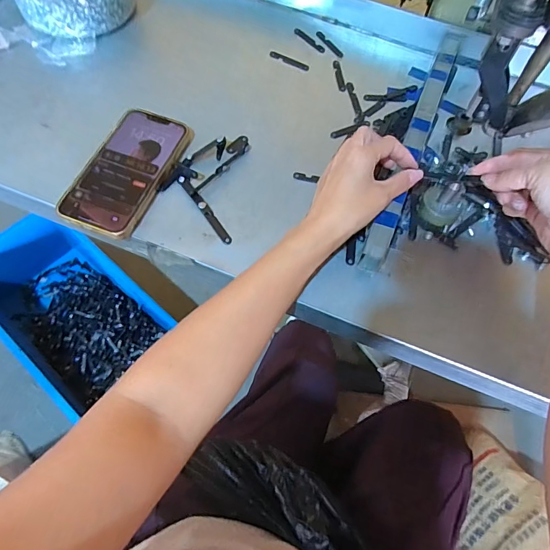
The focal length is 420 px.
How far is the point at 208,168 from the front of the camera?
0.425 meters

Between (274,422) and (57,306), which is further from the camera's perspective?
(57,306)

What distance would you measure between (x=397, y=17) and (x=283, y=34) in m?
0.162

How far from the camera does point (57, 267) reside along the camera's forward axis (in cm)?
123.5

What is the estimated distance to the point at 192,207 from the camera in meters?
0.403

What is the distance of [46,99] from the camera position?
1.528 ft

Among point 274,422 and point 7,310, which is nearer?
point 274,422

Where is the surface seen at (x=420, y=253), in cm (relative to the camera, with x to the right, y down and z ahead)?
(14.0, -2.0, 39.9)

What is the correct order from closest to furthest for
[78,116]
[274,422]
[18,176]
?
[18,176] → [78,116] → [274,422]

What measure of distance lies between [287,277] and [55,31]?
0.430m

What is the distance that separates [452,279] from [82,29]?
0.509 metres

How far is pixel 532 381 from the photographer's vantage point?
340 mm

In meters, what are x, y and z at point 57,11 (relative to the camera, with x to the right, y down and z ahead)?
(-0.250, -0.302, 0.478)

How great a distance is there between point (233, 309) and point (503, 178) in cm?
25.6

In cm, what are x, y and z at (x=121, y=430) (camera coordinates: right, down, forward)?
(-9.2, 9.3, 24.8)

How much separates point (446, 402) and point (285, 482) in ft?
2.690

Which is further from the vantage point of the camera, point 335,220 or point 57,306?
point 57,306

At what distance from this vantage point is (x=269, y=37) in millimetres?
526

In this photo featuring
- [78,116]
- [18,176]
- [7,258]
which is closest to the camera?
[18,176]

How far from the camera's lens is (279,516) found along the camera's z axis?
1.433ft

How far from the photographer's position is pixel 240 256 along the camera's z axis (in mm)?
389

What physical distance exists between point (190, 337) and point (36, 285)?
110.7cm

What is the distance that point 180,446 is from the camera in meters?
0.278
